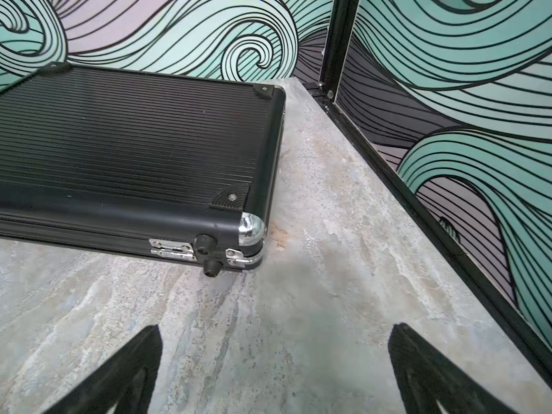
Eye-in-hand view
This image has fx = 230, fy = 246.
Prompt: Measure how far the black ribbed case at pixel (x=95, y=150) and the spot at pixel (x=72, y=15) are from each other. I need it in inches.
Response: 10.8 inches

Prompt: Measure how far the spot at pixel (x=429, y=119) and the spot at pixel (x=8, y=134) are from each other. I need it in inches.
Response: 16.6 inches

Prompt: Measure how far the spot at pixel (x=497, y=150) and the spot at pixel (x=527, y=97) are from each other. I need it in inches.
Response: 1.7 inches

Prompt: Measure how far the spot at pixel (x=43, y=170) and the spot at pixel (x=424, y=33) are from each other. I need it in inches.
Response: 15.5 inches

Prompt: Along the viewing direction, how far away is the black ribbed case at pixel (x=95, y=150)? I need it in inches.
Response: 7.5 inches

